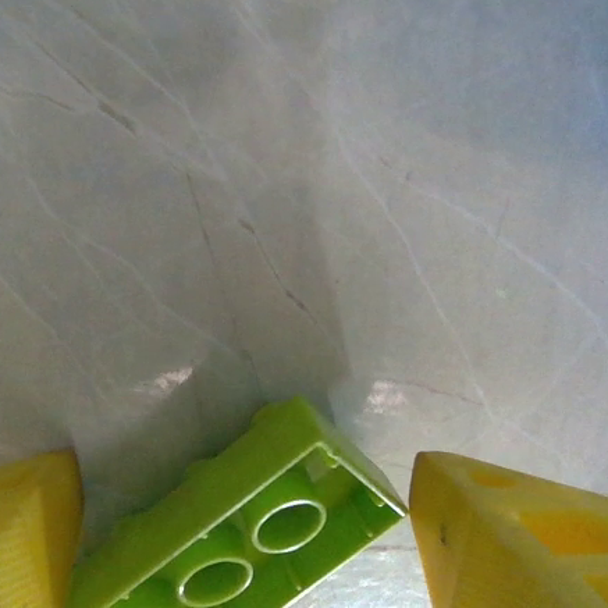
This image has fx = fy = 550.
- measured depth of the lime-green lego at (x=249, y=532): 0.081 m
